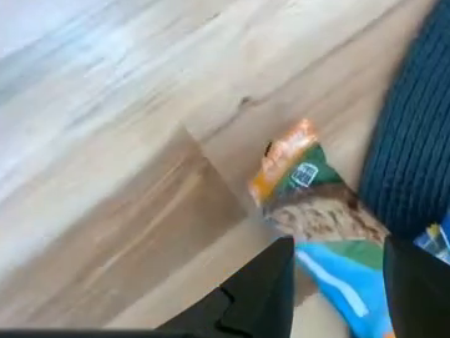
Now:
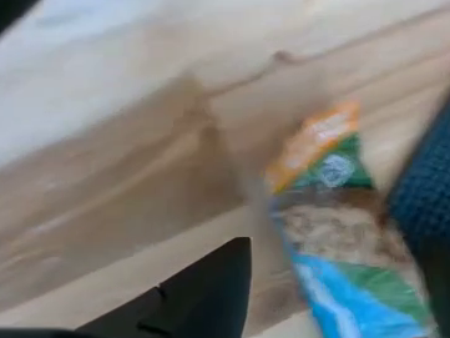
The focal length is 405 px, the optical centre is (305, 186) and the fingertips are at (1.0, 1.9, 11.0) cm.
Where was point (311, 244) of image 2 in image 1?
[300, 233]
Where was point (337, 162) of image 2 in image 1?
[306, 168]
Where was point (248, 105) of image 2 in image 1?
[230, 142]
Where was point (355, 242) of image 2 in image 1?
[334, 224]
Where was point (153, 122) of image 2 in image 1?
[164, 172]
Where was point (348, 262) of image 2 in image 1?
[331, 240]
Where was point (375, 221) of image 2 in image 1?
[346, 206]
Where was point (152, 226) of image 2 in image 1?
[182, 250]
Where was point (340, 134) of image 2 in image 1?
[304, 146]
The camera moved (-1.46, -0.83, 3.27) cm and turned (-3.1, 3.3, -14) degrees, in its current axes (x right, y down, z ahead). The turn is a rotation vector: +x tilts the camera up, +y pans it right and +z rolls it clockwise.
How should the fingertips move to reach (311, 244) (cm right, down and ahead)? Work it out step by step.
In image 1: (300, 233)
Lens distortion: small
Without the rotation = (300, 233) rotated by (3.1, -3.3, 14) degrees = (268, 206)
Parallax in x = 268 − 311 = -43 px
Pixels from centre = 268 − 305 = -37 px
Depth = (focal length × move right − pixels from centre × move ahead) / parallax = (405 × (-1.46) − (-37) × 3.27) / (-43) = (-591.3 − (-120.99)) / (-43) = -470.31 / (-43) = 10.9 cm
Right of the camera = (x − centre x) × depth / focal length = (311 − 305) × 10.9 / 405 = 0.2 cm
Down from the camera = (y − centre y) × depth / focal length = (244 − 186) × 10.9 / 405 = 1.6 cm
Offset = (right, down, depth) − fingertips = (0.2, 1.6, 10.9) − (1.0, 1.9, 11.0) = (-0.8, -0.3, -0.1) cm
Between the fingers? yes
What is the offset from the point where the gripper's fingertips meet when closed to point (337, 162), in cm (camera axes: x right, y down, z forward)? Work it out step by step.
In image 1: (306, 168)
Lens distortion: small
Without the rotation = (306, 168) rotated by (3.1, -3.3, 14) degrees = (290, 144)
Parallax in x = 290 − 337 = -47 px
Pixels from centre = 290 − 305 = -15 px
Depth = (focal length × move right − pixels from centre × move ahead) / parallax = (405 × (-1.46) − (-15) × 3.27) / (-47) = (-591.3 − (-49.05)) / (-47) = -542.25 / (-47) = 11.5 cm
Right of the camera = (x − centre x) × depth / focal length = (337 − 305) × 11.5 / 405 = 0.9 cm
Down from the camera = (y − centre y) × depth / focal length = (162 − 186) × 11.5 / 405 = -0.7 cm
Offset = (right, down, depth) − fingertips = (0.9, -0.7, 11.5) − (1.0, 1.9, 11.0) = (-0.1, -2.6, 0.5) cm
Between the fingers? no
